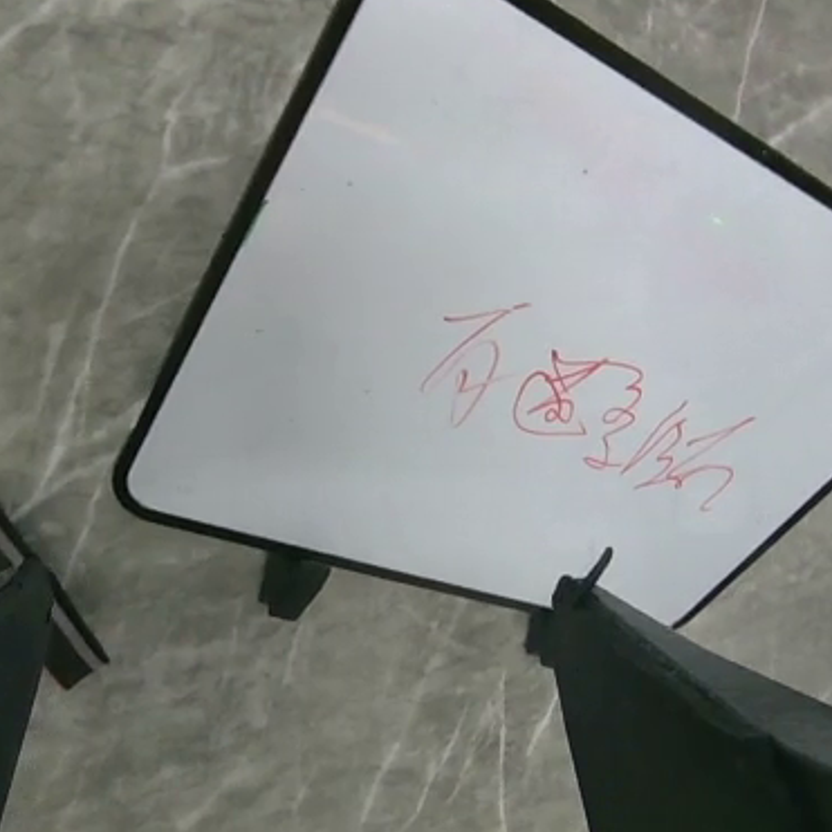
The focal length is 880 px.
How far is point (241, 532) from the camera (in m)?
0.341
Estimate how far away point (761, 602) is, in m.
0.524
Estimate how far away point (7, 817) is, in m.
0.334
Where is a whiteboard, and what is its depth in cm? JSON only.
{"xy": [523, 319], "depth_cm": 29.9}
